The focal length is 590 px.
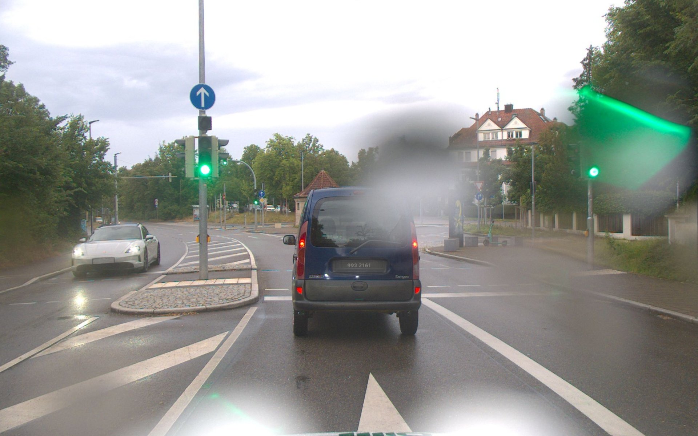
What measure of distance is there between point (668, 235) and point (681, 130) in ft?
8.82

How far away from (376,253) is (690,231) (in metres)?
10.9

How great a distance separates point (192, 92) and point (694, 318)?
10783 millimetres

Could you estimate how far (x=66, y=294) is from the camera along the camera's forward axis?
12.4m

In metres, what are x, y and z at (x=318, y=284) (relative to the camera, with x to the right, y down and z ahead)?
(-0.43, 0.79, 6.96)

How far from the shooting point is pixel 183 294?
34.7 ft

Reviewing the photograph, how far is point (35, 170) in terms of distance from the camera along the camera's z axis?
890 inches

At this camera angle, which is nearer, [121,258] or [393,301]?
[393,301]

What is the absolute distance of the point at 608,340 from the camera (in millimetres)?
7208

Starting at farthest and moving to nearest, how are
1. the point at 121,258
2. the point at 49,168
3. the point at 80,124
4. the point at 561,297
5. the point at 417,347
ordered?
the point at 80,124 > the point at 49,168 > the point at 121,258 > the point at 561,297 > the point at 417,347

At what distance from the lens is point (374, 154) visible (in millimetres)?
79052

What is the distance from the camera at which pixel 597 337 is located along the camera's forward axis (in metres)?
7.36

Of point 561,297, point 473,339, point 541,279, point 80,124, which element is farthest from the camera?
point 80,124

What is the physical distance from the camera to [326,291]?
6.93 meters

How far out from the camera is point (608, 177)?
37.4 meters

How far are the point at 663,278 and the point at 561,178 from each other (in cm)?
2894

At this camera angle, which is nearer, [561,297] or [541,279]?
[561,297]

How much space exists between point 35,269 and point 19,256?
3353 mm

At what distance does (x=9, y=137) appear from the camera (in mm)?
21058

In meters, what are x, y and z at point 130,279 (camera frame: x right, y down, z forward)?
(-5.91, 1.63, 15.48)

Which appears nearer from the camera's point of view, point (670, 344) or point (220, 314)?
point (670, 344)

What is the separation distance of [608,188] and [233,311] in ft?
117

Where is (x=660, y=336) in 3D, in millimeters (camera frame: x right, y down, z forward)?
(3880, 1483, 7453)
